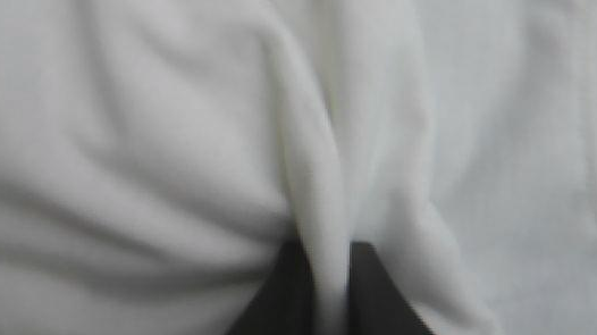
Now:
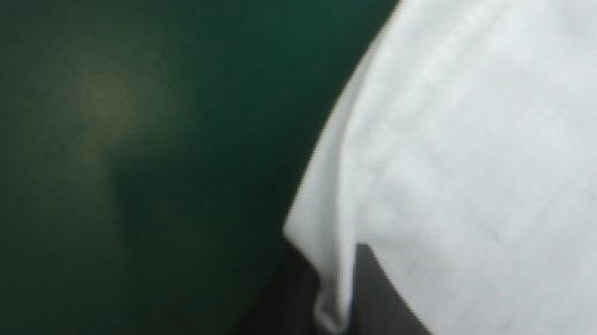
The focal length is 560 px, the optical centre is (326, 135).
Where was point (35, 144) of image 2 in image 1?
out of view
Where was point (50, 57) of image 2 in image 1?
out of view
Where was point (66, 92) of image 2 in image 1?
out of view
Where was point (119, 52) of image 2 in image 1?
out of view
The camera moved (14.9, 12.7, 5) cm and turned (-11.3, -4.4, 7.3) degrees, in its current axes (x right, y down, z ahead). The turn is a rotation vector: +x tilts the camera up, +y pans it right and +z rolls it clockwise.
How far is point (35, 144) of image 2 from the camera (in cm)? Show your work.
In image 1: out of view, so can't triangulate
Depth ≈ 11.1 cm
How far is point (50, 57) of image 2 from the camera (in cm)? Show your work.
In image 1: out of view, so can't triangulate
Depth ≈ 10.6 cm
